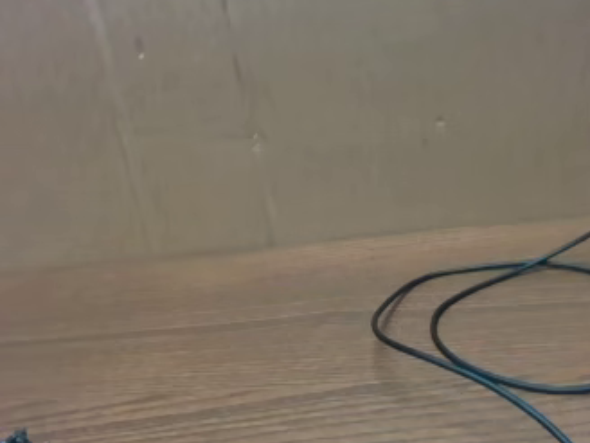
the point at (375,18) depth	22 inches.
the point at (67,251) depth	28 inches.
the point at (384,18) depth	22 inches.
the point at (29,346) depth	22 inches.
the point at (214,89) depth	24 inches.
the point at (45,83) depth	26 inches.
